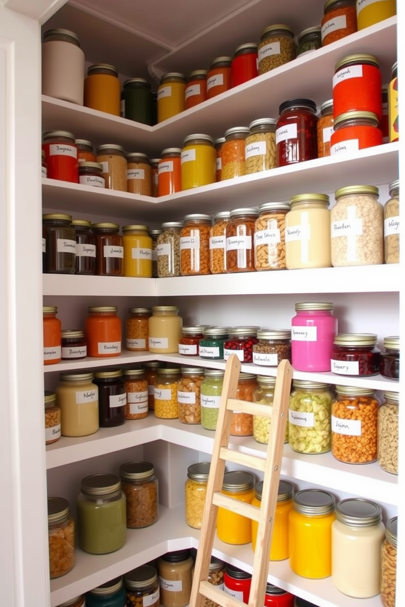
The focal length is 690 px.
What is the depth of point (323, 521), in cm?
136.5
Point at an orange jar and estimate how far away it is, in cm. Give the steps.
Pixel: (52, 335)
Opposite edges: (50, 305), (53, 364)
Span in pixels = sqrt((53 - 50)^2 + (364 - 305)^2) = 59 px
Actual span: about 12.5 cm
Distance from the camera = focal length * actual span / span in pixels = 690 * 12.5 / 59 = 146.2 cm
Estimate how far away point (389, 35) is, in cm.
123.5
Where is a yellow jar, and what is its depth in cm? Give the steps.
Pixel: (311, 533)
Opposite edges: (310, 578), (312, 489)
Span in pixels = sqrt((312 - 310)^2 + (578 - 489)^2) = 89 px
Actual span: about 17.7 cm
Distance from the camera = focal length * actual span / span in pixels = 690 * 17.7 / 89 = 137.2 cm
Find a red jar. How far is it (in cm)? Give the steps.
Pixel: (296, 131)
Opposite edges: (292, 163), (300, 99)
Span in pixels = sqrt((300 - 292)^2 + (163 - 99)^2) = 64 px
Actual span: about 12.9 cm
Distance from the camera = focal length * actual span / span in pixels = 690 * 12.9 / 64 = 139.1 cm
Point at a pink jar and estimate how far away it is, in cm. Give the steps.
Pixel: (312, 336)
Opposite edges: (309, 371), (316, 302)
Span in pixels = sqrt((316 - 309)^2 + (371 - 302)^2) = 69 px
Actual span: about 13.6 cm
Distance from the camera = focal length * actual span / span in pixels = 690 * 13.6 / 69 = 136.0 cm
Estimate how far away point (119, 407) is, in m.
1.606
